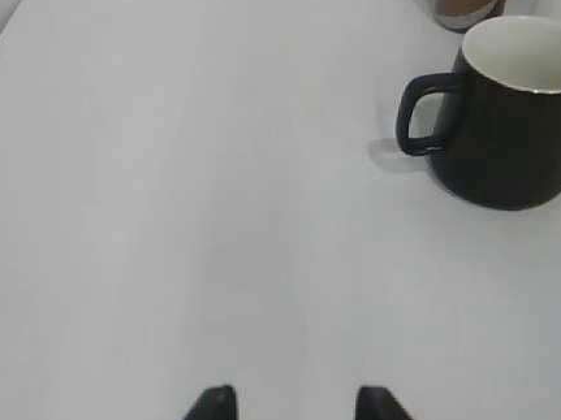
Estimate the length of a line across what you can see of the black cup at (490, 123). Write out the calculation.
Actual span ≈ 11.6 cm
Edge pixels: (465, 199), (528, 16)
Span in pixels = √((528 - 465)² + (199 - 16)²) = 194 px
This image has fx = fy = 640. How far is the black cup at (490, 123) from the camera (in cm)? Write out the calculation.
Distance = focal length × actual span / span in pixels = 640 × 11.6 / 194 = 38.3 cm
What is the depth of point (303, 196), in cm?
41.0
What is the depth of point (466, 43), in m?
0.379
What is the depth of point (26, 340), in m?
0.337
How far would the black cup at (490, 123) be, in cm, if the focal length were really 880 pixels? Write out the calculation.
Distance = focal length × actual span / span in pixels = 880 × 11.6 / 194 = 52.6 cm
